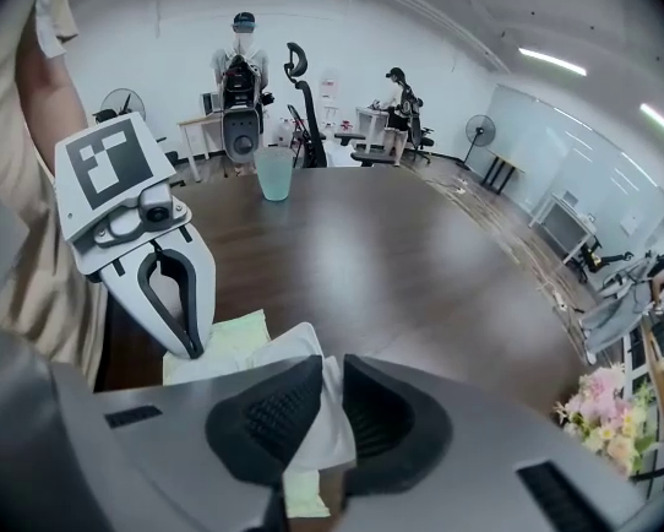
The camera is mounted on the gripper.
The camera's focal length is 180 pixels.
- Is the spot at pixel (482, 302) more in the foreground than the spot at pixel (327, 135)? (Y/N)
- Y
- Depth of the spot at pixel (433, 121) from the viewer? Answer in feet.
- 10.3 feet
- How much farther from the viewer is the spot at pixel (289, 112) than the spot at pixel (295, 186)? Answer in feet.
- 6.2 feet
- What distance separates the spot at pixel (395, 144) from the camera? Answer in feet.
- 10.5 feet
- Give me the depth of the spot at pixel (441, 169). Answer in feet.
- 10.6 feet
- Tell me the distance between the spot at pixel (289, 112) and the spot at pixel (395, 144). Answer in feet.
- 6.9 feet
